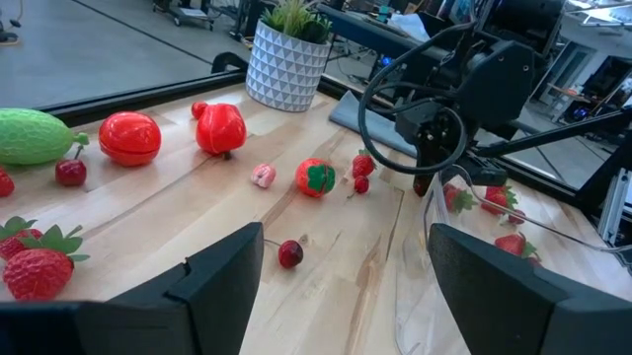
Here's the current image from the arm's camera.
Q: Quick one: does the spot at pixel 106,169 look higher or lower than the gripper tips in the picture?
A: higher
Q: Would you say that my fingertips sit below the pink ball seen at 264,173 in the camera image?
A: yes
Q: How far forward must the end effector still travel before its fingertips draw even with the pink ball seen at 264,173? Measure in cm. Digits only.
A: 22.5
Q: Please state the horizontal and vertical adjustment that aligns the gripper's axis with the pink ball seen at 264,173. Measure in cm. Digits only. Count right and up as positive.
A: -6.9, -5.2
